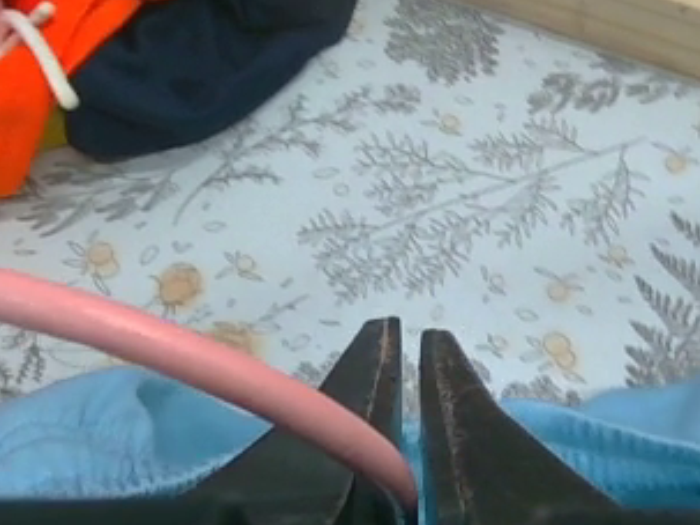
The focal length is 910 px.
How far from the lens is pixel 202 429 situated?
340mm

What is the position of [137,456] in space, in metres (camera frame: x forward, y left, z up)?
(0.334, 0.076, -0.070)

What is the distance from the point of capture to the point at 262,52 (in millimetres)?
429

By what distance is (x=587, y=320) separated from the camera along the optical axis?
0.39 m

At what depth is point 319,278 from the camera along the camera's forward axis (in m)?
0.40

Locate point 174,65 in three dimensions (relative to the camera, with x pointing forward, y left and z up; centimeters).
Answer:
(41.5, 7.9, 8.9)

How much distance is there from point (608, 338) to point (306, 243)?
0.14 metres

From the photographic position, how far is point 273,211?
41.2 centimetres

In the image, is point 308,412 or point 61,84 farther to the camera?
point 61,84

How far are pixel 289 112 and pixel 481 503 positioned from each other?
0.37 meters

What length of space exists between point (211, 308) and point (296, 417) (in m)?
0.32

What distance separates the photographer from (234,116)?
42.2 cm

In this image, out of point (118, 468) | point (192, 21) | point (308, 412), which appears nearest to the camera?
point (308, 412)

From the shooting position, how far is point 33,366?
38.8 centimetres

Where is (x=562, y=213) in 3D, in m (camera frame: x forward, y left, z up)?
(0.406, -0.097, 0.022)

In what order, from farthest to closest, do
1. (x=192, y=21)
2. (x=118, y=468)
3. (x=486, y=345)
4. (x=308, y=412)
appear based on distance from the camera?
(x=192, y=21) → (x=486, y=345) → (x=118, y=468) → (x=308, y=412)

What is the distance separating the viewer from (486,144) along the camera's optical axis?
0.42 m

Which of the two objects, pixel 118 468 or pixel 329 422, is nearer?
pixel 329 422

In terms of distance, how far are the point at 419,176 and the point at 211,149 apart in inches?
3.84

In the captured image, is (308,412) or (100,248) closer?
(308,412)

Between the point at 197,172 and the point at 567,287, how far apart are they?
0.17m

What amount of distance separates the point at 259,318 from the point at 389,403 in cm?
28.1

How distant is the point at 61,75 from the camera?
0.35 meters
